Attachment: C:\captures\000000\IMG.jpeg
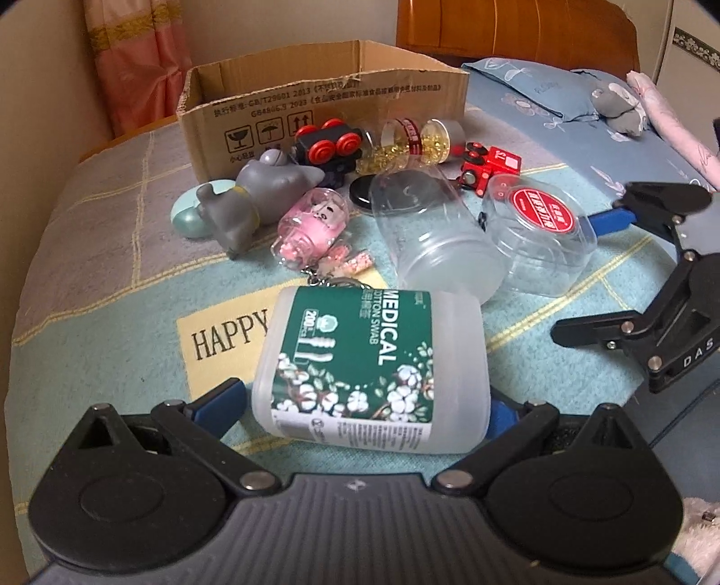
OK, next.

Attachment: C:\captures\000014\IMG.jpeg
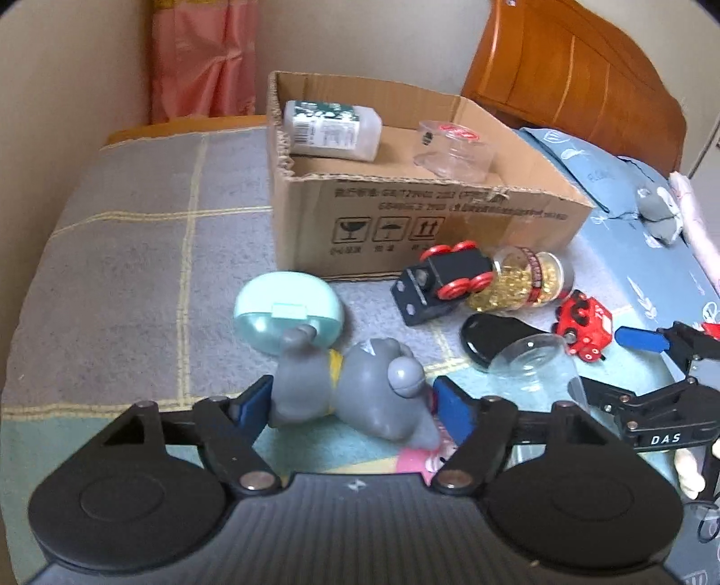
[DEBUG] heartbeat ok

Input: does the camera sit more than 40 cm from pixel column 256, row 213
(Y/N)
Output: N
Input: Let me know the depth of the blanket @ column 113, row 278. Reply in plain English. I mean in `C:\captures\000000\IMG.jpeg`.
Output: Looking through the camera, the blanket @ column 113, row 278 is about 19.1 cm away.
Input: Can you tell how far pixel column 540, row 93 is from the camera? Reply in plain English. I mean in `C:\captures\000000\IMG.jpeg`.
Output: The depth of pixel column 540, row 93 is 72.9 cm.
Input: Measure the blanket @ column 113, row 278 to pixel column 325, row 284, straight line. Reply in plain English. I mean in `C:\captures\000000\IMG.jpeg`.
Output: The Euclidean distance from the blanket @ column 113, row 278 to pixel column 325, row 284 measures 15.5 cm.
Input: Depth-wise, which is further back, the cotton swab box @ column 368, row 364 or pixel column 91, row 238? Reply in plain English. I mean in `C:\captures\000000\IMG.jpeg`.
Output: Comparing how far the cotton swab box @ column 368, row 364 and pixel column 91, row 238 are from the camera, the farther is pixel column 91, row 238.
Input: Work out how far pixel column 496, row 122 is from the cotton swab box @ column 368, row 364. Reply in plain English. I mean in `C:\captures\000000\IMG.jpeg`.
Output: A string stretched from pixel column 496, row 122 to the cotton swab box @ column 368, row 364 would measure 39.7 cm.
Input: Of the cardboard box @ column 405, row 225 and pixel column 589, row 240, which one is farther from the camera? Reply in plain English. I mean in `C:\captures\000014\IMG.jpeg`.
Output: Of pixel column 589, row 240 and the cardboard box @ column 405, row 225, the one farther from the camera is pixel column 589, row 240.
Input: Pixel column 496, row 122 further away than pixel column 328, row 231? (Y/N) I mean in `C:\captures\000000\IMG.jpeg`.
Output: Y
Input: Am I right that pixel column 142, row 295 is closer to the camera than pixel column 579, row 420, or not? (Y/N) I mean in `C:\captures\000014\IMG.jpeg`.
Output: N
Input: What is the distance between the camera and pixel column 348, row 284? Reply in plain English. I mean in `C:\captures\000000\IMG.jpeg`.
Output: The distance between the lens and pixel column 348, row 284 is 18.8 cm.
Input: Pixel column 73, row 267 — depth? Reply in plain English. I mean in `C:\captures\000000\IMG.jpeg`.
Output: Seen from the camera, pixel column 73, row 267 lies at a depth of 19.5 cm.
